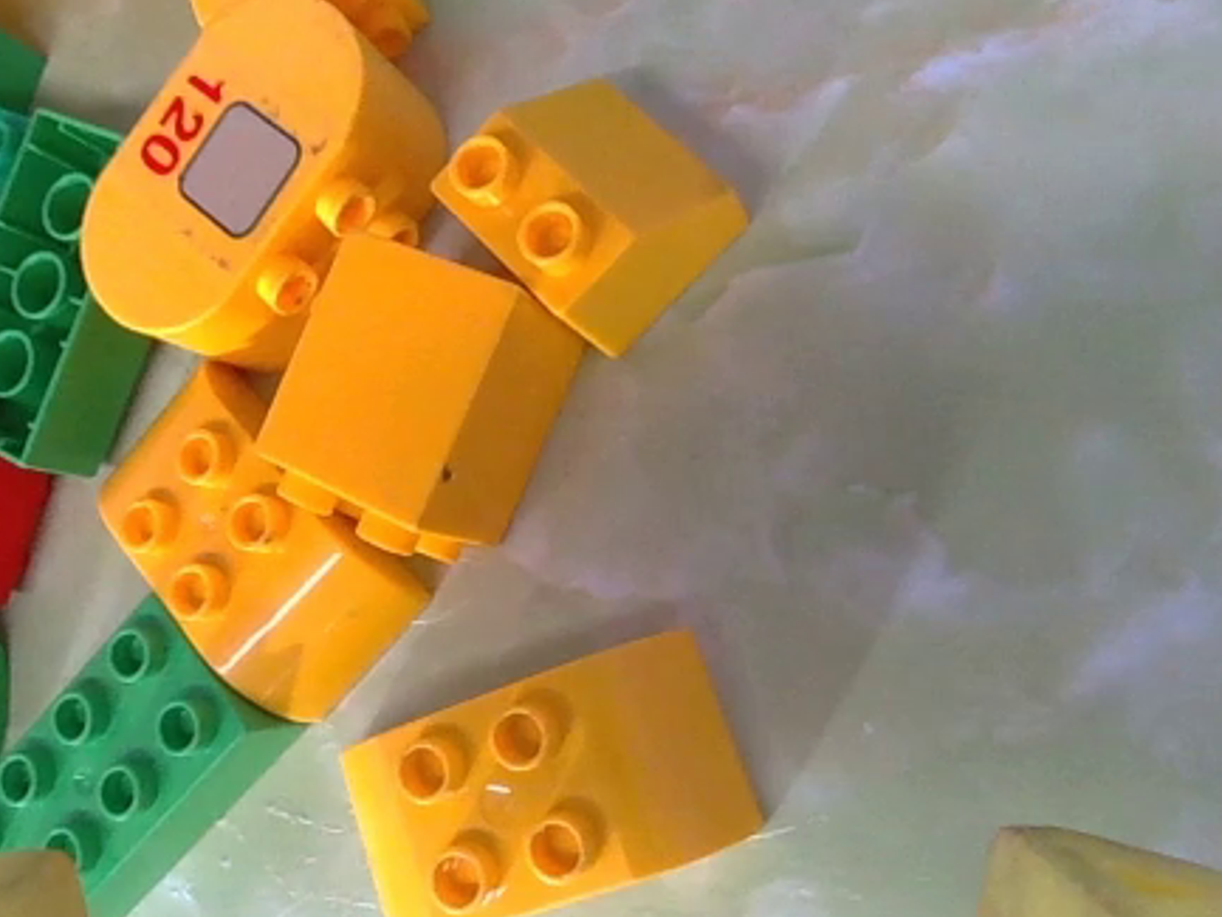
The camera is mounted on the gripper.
### After the wrist spins the camera half a turn around its viewing axis, where would the yellow brick at (579,780) be relative to the long green brick at (148,746): right or left? Answer in JSON.
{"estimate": "left"}

### Between the claim that the yellow brick at (579,780) is further left than the long green brick at (148,746) and the claim that the long green brick at (148,746) is further left than the yellow brick at (579,780), which is correct, the second claim or the first claim? Answer in JSON.
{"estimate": "the second claim"}

